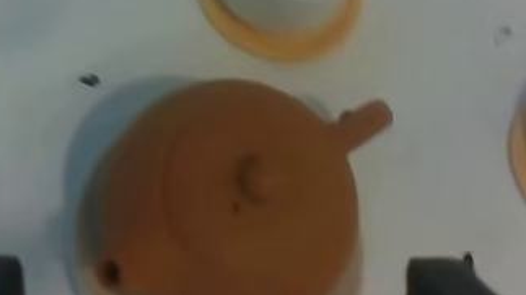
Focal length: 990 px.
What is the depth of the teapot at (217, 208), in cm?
32.0
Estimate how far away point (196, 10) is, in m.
0.414
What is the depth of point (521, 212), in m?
0.399
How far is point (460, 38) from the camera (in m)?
0.432
